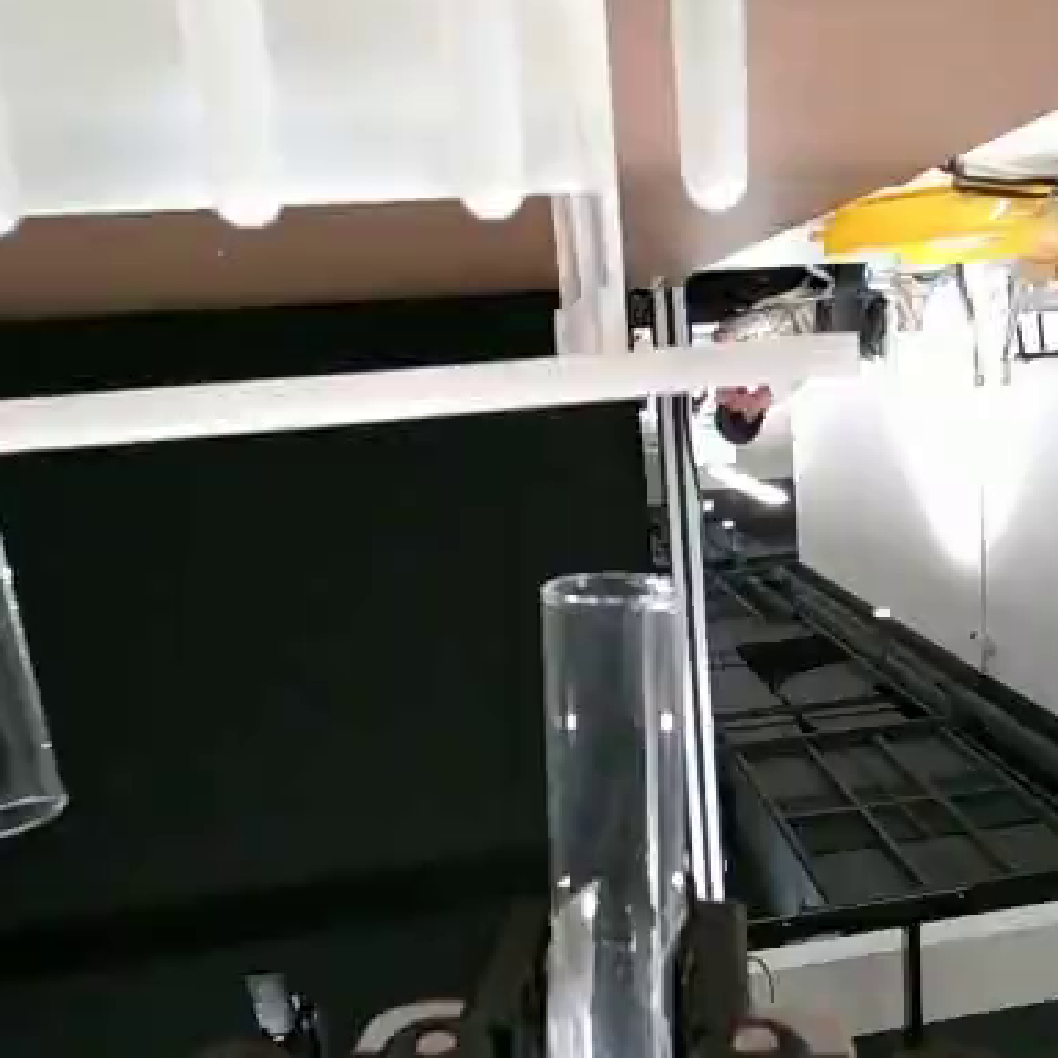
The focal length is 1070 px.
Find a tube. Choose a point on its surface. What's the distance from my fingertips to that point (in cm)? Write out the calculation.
Where the fingertips would meet: at (629, 957), depth: about 15.6 cm
Tube: at (615, 745), depth: about 13.9 cm
Forward = object depth - fingertip depth = 13.9 - 15.6 = -1.7 cm
Right of the fingertips: about -0.1 cm
Down from the fingertips: about -3.3 cm
Straight-line distance = sqrt(forward^2 + right^2 + down^2) = sqrt((-1.7)^2 + (-0.1)^2 + (-3.3)^2) = 3.7 cm
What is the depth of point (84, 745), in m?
1.312
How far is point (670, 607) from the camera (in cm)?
13.9
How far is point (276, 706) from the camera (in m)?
1.346
